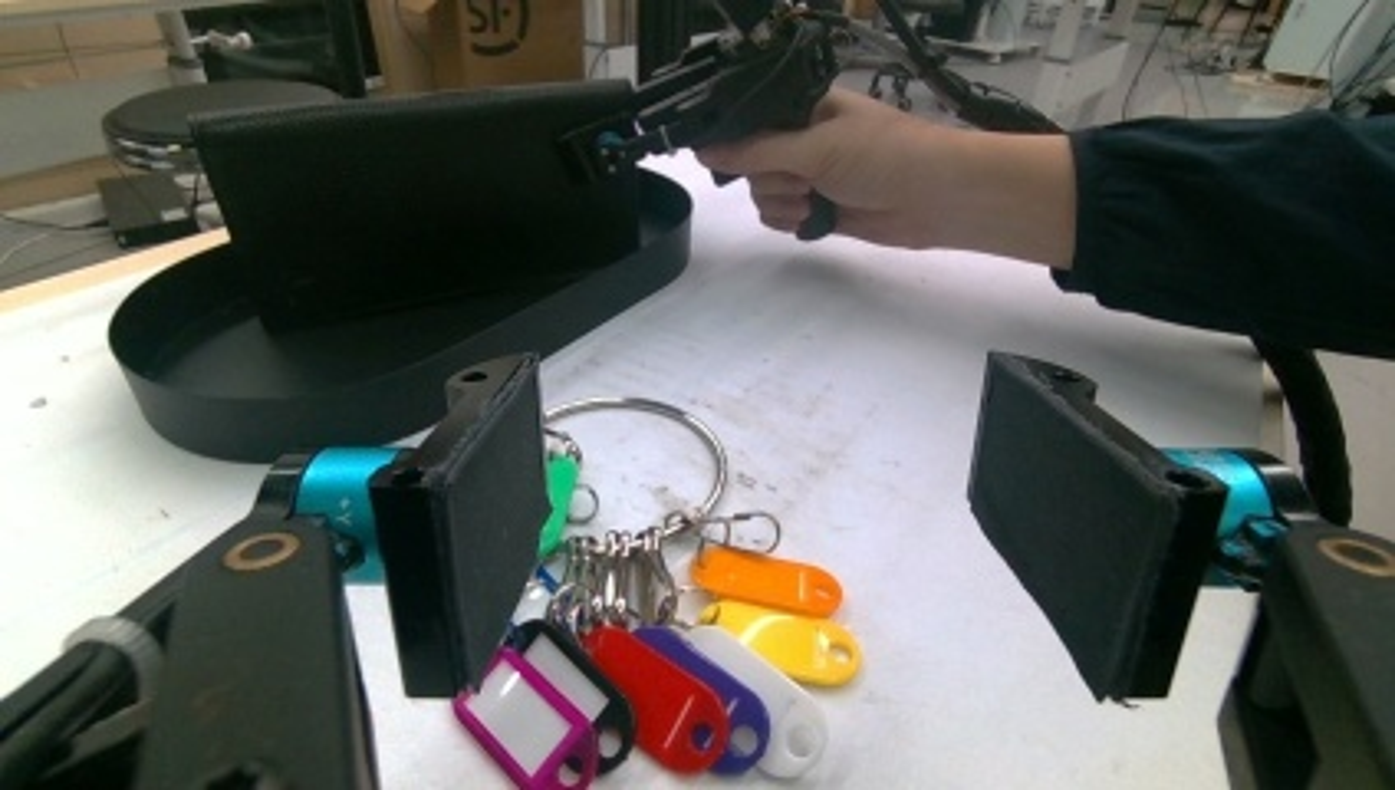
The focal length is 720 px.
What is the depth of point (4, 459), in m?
0.260
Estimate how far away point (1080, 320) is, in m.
0.381
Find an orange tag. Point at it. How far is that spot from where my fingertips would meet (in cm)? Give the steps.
Where the fingertips would meet: at (758, 442), depth ≈ 11.4 cm
Orange tag: at (748, 577), depth ≈ 22.3 cm
Ahead = object depth - fingertip depth = 22.3 - 11.4 = 10.9 cm
Right of the fingertips ≈ 0.6 cm
Down from the fingertips ≈ 4.9 cm
Straight-line distance = √(ahead² + right² + down²) = √(10.9² + 0.6² + 4.9²) = 12.0 cm
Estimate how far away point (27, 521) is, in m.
0.236
